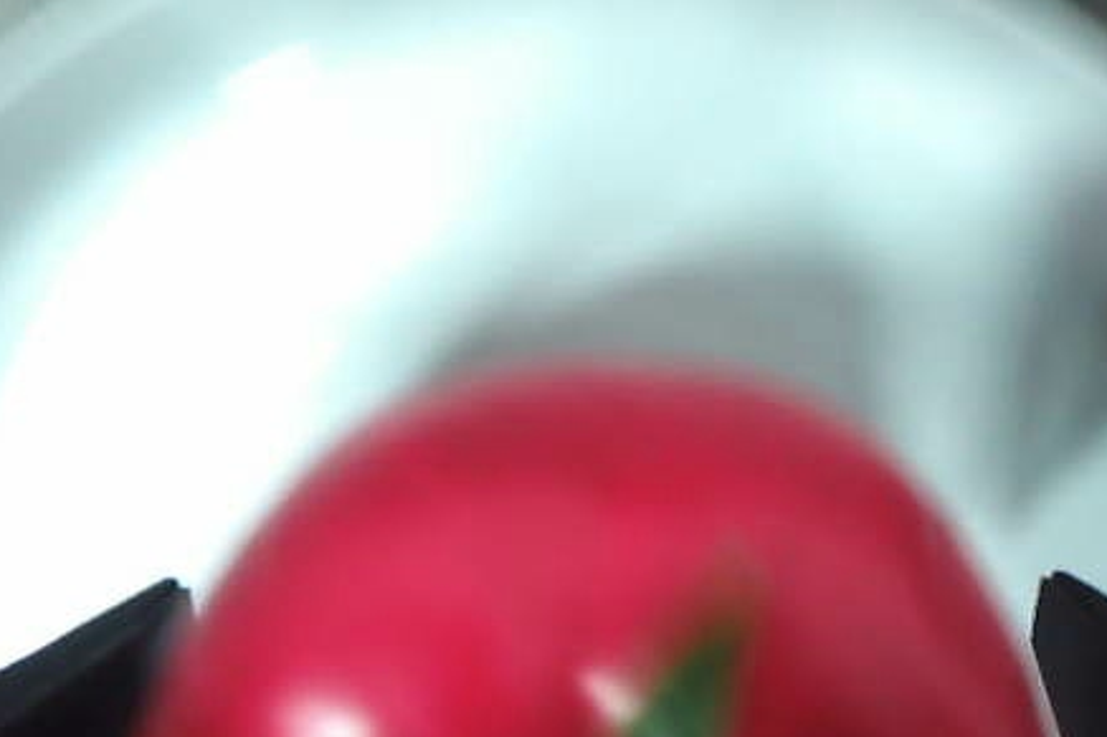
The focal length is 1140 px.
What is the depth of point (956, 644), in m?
0.096
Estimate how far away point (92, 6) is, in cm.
11.3
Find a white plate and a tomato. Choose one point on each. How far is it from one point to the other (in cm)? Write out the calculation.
White plate: at (381, 132), depth ≈ 12.5 cm
Tomato: at (426, 657), depth ≈ 8.6 cm
Gap across the image ≈ 4.8 cm
Depth gap = 12.5 − 8.6 = 3.9 cm
Distance = √(gap across the image² + depth gap²) = √(4.8² + 3.9²) = 6.2 cm
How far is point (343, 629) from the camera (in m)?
0.088
